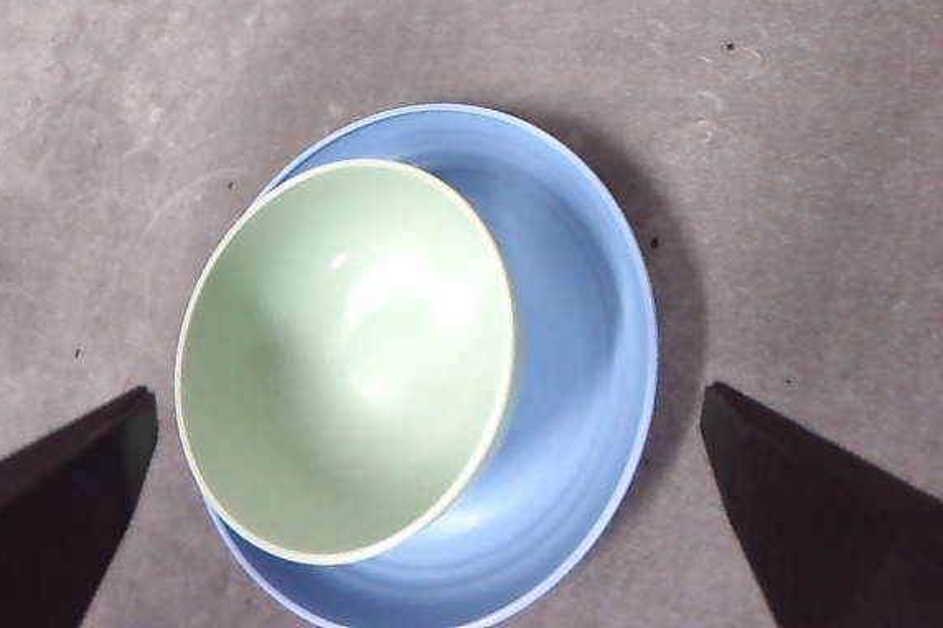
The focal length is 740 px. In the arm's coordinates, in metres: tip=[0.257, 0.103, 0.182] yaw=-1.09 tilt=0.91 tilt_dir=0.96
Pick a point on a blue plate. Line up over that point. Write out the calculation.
Blue plate: pixel (541, 503)
Where the gripper would land: (669, 483)
Error right in the image ≈ -0.042 m
Error up in the image ≈ -0.006 m
Image right, in the arm's axes = (cos(yaw), sin(yaw)) = (cos(-1.09), sin(-1.09)) = (0.462, -0.887)
Image up, in the arm's axes = (-sin(yaw), cos(yaw)) = (0.887, 0.462)
Move = error right * image right + error up * image up = -0.042 * (0.462, -0.887) + (-0.006) * (0.887, 0.462) = (-0.025, 0.034) m
Target = tip + move = (0.257, 0.103) + (-0.025, 0.034) = (0.232, 0.137) m
Length of the move = sqrt((-0.025)^2 + 0.034^2) = 0.042 m
Lined up to begin with (within 0.02 m)? 0.042 >= 0.02, so no
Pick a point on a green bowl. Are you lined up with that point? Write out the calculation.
Green bowl: pixel (347, 346)
Where the gripper would land: (669, 483)
Error right in the image ≈ -0.108 m
Error up in the image ≈ 0.051 m
Image right, in the arm's axes = (cos(yaw), sin(yaw)) = (cos(-1.09), sin(-1.09)) = (0.462, -0.887)
Image up, in the arm's axes = (-sin(yaw), cos(yaw)) = (0.887, 0.462)
Move = error right * image right + error up * image up = -0.108 * (0.462, -0.887) + 0.051 * (0.887, 0.462) = (-0.005, 0.119) m
Target = tip + move = (0.257, 0.103) + (-0.005, 0.119) = (0.252, 0.222) m
Length of the move = sqrt((-0.005)^2 + 0.119^2) = 0.119 m
Lined up (within 0.02 m)? 0.119 >= 0.02, so no
